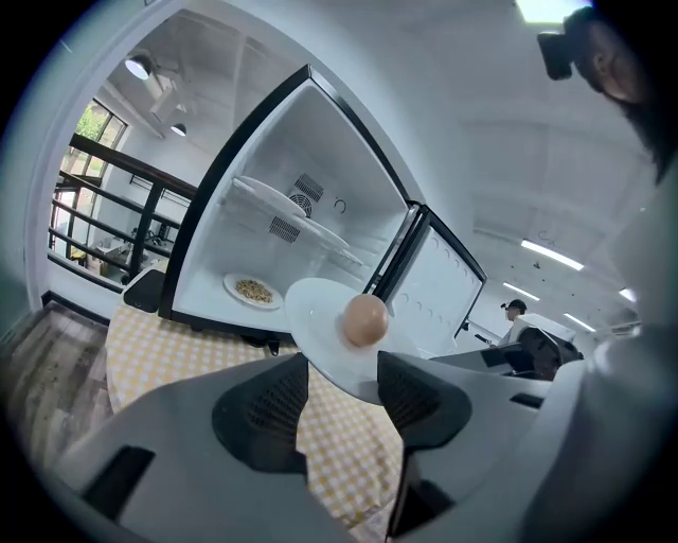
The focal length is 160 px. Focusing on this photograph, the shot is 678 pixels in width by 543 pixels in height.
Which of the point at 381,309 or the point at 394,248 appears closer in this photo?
the point at 381,309

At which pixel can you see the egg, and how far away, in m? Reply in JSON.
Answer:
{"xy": [366, 318], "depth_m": 0.118}

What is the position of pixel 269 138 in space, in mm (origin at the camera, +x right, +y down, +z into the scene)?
(-161, -304, 279)

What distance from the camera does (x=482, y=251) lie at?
369.9 centimetres

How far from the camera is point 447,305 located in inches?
18.29

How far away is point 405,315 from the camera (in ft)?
1.398

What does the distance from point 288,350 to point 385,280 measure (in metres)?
0.289

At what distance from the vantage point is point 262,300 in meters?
0.350

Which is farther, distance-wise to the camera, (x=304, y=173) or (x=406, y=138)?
(x=406, y=138)

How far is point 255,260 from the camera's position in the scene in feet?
1.361

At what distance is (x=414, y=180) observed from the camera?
4.984 ft

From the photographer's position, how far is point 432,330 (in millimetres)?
468

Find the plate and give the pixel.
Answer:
[318,318]

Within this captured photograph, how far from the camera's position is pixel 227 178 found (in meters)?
0.165

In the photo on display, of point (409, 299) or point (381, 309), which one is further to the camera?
point (409, 299)

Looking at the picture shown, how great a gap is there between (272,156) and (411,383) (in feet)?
1.584

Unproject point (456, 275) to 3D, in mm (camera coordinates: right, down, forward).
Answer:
(368, 6, 450)

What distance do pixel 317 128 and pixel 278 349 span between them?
1.516ft

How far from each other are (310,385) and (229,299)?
0.239 meters
